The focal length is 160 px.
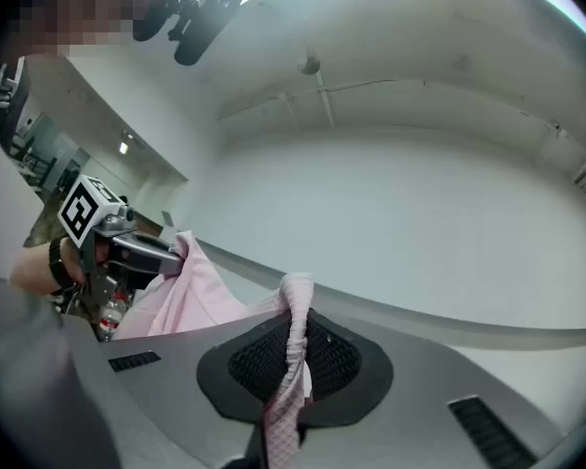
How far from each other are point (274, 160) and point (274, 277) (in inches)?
45.67

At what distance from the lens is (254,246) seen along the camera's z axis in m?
1.119

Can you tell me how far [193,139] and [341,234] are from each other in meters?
2.296

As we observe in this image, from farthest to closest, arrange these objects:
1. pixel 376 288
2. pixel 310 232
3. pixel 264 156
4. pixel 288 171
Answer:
1. pixel 264 156
2. pixel 288 171
3. pixel 310 232
4. pixel 376 288

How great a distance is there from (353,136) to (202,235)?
5.745 feet

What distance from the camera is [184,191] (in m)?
1.828

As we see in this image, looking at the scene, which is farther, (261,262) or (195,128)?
(195,128)

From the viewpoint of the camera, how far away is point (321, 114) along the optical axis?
144.5cm

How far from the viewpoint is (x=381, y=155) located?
109.0 cm

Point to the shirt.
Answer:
(290, 374)

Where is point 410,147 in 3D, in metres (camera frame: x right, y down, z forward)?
(0.986, -0.738, 1.026)

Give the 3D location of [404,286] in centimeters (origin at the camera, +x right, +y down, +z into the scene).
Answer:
(56.2, 26.4, 67.0)

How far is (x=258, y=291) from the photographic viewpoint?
3.704 feet

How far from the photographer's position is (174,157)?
5.395 feet

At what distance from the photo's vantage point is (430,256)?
0.677 m

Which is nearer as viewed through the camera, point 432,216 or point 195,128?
point 432,216

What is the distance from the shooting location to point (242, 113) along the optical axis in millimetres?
1752

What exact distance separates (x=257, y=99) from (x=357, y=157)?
149.4cm
